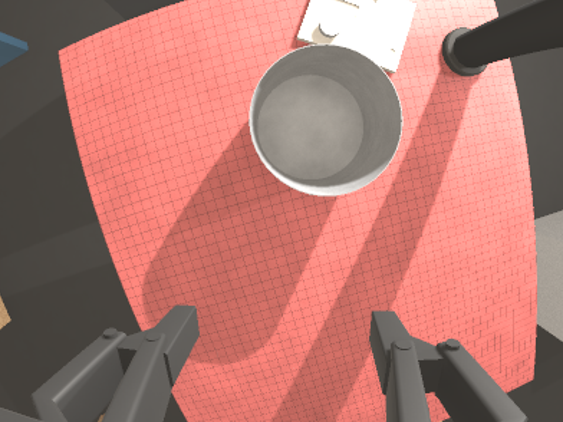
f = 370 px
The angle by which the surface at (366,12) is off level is 1 deg.
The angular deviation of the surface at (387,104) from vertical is 1 deg.
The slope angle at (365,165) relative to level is 88 deg.
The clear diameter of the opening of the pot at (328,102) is 18.1 centimetres.
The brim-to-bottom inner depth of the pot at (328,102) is 15.7 centimetres.
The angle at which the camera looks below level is 80 deg.
